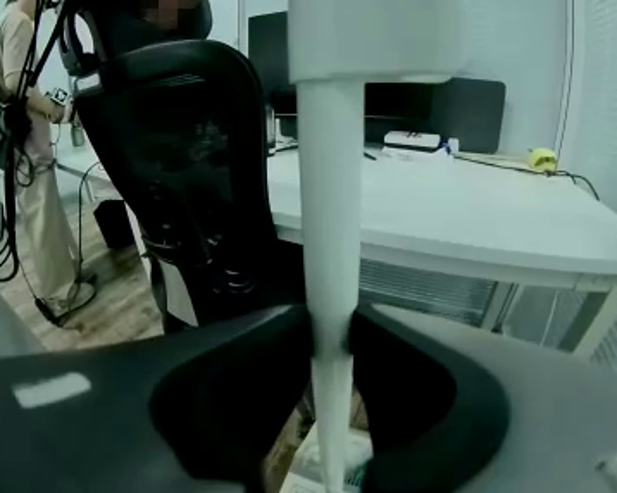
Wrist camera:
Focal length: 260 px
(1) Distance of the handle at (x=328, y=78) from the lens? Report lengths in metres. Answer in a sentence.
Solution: The depth is 0.061 m.
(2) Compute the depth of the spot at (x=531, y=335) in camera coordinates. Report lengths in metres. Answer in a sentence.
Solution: I'd estimate 0.755 m.
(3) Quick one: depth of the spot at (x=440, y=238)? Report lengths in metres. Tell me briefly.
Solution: 0.332 m from the camera.
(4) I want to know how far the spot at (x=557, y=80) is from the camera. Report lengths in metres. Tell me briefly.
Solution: Estimated at 0.494 m.
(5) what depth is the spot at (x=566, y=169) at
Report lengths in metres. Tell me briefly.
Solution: Close to 0.586 m.
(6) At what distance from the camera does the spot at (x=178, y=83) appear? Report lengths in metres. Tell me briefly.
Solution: Somewhere near 0.261 m.
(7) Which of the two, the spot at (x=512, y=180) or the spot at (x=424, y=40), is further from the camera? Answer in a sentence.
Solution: It would be the spot at (x=512, y=180).
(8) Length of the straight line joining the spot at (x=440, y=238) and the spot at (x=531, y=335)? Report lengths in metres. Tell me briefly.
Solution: Best guess: 0.813 m.
